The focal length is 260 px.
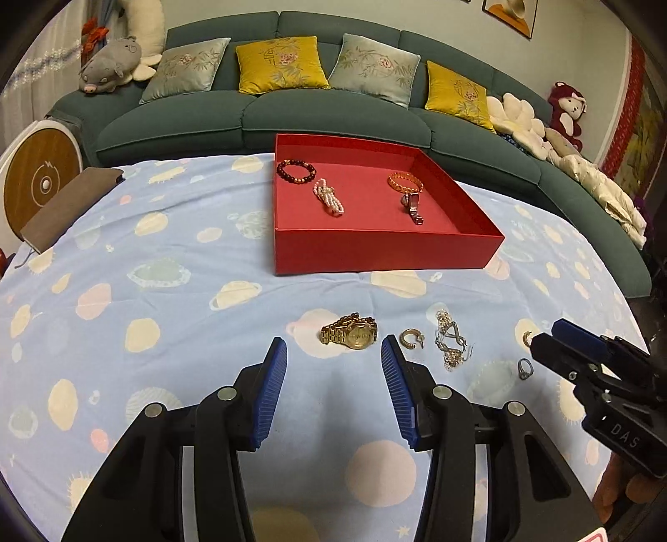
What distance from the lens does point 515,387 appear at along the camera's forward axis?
0.571 ft

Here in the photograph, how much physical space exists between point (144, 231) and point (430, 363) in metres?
0.318

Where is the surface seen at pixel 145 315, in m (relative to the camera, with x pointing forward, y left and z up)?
(0.170, 0.155, -0.029)

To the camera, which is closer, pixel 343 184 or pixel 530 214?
pixel 343 184

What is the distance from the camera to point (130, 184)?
294 mm

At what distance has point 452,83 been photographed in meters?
0.980

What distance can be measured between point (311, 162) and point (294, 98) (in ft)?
2.216

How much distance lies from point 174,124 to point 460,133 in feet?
3.690

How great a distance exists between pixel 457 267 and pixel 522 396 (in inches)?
6.01

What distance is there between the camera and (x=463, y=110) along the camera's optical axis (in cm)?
99.9

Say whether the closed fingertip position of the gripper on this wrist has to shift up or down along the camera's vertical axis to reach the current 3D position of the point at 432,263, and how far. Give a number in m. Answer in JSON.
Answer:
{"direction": "up", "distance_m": 0.052}

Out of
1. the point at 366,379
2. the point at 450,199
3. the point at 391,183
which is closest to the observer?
the point at 366,379

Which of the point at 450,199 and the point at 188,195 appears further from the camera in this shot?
the point at 450,199

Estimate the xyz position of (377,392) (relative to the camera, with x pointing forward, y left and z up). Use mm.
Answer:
(165, -29, -77)

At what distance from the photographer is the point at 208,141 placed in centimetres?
74.6

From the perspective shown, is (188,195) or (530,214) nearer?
(188,195)

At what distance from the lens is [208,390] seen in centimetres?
14.5

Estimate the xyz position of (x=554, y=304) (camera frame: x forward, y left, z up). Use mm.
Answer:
(252, -295, -33)

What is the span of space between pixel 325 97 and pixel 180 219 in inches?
35.09

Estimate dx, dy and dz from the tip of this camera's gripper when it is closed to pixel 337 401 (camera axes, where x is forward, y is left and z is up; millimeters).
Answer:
(27, -2, -45)

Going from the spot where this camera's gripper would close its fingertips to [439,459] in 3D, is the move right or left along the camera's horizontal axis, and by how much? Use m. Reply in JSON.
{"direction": "right", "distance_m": 0.026}

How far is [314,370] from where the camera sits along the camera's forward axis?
0.170m

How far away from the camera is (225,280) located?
208mm

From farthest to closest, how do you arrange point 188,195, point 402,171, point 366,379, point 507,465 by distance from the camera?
point 402,171
point 188,195
point 366,379
point 507,465

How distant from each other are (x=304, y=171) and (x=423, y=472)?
14.84 inches

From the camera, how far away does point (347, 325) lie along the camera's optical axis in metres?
0.194

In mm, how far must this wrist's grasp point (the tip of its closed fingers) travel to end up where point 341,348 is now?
55
